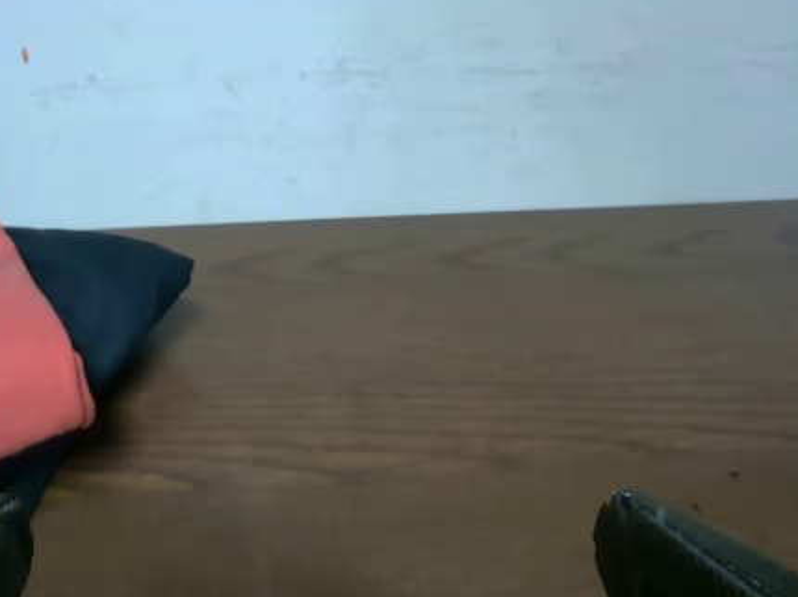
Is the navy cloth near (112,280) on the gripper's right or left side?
I'm going with left.

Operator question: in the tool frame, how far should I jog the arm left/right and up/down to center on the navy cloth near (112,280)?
It's 12.1 centimetres left and 6.9 centimetres down.

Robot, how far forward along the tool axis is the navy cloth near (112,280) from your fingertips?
The navy cloth near (112,280) is 26.1 centimetres ahead.

